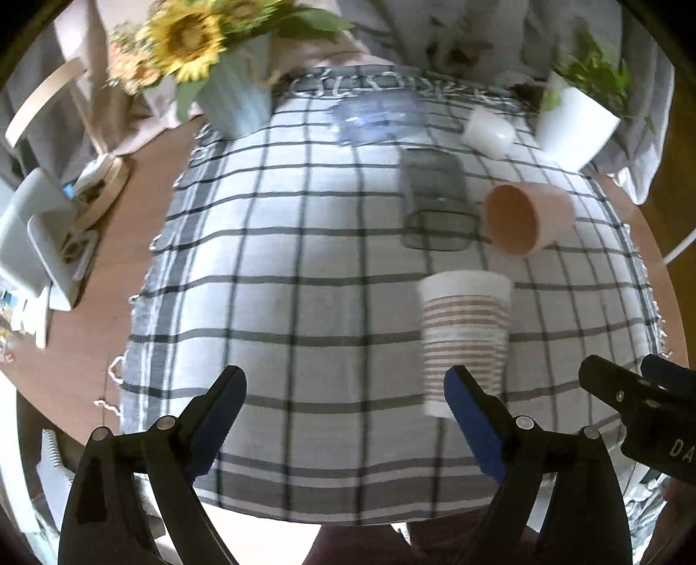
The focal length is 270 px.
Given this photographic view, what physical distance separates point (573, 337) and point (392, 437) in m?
0.21

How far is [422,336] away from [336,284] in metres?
0.09

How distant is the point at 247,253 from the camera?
0.822ft

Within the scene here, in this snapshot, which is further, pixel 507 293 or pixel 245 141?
pixel 245 141

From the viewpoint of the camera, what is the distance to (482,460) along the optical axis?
6.8cm

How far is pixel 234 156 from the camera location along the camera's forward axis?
0.32m

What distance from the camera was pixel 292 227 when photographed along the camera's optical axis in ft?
0.85

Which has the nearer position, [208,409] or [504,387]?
[208,409]

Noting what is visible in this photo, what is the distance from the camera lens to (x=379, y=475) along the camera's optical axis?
16.9 centimetres

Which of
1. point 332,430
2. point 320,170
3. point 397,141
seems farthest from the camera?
point 397,141

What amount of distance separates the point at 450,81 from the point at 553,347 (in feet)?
1.56

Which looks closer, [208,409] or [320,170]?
[208,409]

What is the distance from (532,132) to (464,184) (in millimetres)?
354

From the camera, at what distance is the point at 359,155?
30.5cm

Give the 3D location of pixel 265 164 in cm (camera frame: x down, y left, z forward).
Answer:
(-16.8, 10.4, 30.7)

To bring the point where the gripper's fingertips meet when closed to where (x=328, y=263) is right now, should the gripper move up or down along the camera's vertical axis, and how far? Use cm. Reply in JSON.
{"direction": "up", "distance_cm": 6.3}

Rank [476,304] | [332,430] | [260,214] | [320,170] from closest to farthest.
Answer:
[476,304] < [332,430] < [260,214] < [320,170]

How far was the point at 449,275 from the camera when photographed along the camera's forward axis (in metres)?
0.16

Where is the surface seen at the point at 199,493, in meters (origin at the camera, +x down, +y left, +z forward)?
(0.174, 0.128, 0.159)

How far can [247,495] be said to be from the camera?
162 mm

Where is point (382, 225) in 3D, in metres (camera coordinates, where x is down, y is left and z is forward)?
(-0.069, -0.037, 0.257)

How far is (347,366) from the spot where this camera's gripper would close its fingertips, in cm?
7.7

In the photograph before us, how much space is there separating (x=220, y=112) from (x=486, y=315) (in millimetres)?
407

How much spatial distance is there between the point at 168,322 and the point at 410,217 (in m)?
0.27

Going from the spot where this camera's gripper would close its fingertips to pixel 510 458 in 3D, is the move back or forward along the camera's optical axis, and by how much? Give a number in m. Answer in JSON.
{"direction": "back", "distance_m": 0.074}

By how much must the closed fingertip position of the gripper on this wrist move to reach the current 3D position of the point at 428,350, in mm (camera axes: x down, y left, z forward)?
(3, -57, 44)

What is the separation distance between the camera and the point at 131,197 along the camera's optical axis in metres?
0.32
